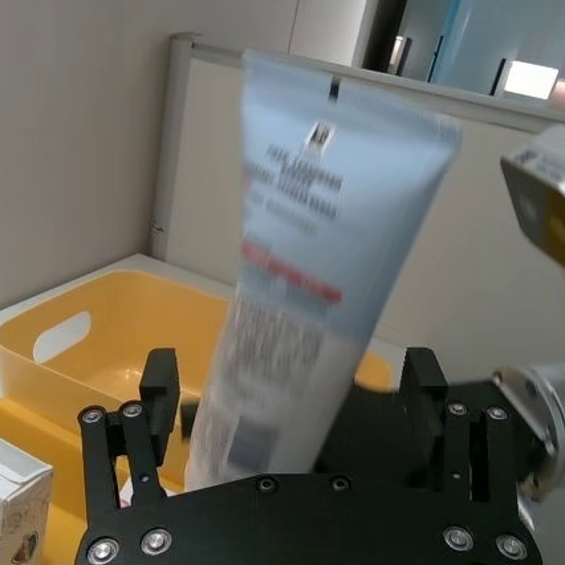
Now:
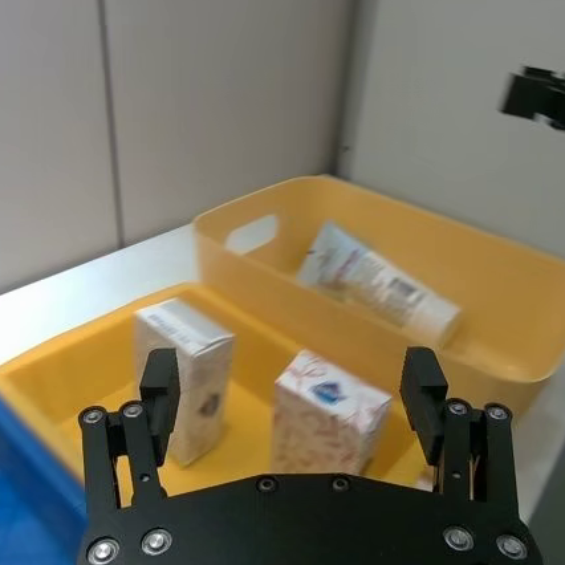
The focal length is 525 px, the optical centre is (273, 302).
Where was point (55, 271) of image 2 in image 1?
out of view
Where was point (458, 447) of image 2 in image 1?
on the gripper
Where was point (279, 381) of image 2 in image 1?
hidden
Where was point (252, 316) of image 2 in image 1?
[70, 432]
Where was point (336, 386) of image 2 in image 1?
hidden
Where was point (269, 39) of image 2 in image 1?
[75, 127]
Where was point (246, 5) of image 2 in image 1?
[49, 95]
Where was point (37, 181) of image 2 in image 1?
out of view
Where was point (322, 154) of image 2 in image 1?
[136, 235]
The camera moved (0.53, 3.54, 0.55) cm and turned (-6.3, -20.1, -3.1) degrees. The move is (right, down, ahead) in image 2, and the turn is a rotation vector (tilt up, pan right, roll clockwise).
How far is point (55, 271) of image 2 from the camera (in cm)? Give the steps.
Same point in image 1: out of view, so can't triangulate
Estimated depth: about 56.1 cm
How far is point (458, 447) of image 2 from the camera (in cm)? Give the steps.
Same point in image 1: it moves with the camera, so can't triangulate
Estimated depth: about 14.4 cm
